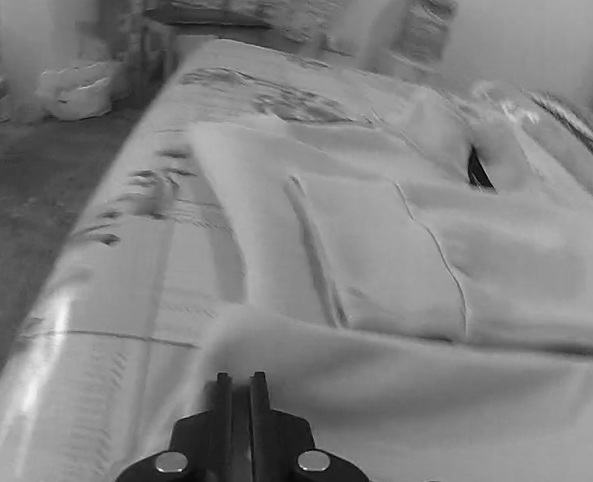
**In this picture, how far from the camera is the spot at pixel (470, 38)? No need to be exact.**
1802 mm

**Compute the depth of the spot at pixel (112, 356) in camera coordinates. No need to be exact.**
133 mm

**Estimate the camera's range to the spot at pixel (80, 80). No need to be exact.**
1261 mm

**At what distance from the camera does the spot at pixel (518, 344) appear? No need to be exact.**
172 mm

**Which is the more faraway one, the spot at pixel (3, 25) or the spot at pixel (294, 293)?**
The spot at pixel (3, 25)

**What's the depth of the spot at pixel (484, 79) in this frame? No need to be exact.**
1934 mm

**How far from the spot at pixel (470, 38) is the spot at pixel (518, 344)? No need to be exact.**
2165 mm

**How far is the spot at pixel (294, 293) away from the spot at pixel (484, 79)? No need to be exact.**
2277 mm

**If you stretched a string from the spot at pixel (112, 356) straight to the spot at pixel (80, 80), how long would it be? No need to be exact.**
1499 mm

